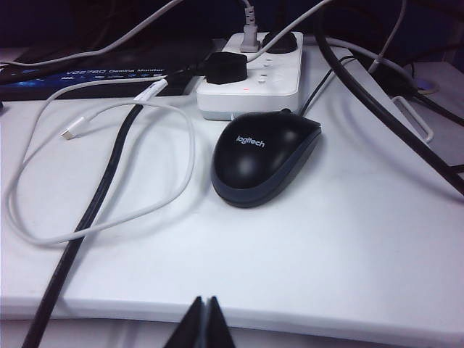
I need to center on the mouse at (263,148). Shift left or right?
right
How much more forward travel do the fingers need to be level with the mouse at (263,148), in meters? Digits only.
0.124
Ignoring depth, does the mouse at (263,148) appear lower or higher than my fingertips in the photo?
higher
